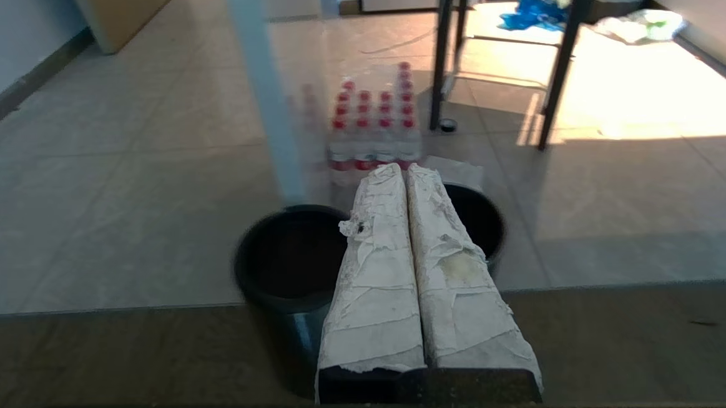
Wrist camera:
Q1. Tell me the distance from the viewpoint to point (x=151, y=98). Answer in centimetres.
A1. ~162.8 cm

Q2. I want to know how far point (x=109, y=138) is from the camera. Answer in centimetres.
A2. ~143.7 cm

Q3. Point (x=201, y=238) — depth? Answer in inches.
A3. ~42.0 in

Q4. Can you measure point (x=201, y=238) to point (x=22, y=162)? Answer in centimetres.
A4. ~80.8 cm

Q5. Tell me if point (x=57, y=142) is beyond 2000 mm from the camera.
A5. No

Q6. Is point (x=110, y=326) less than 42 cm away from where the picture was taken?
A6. No

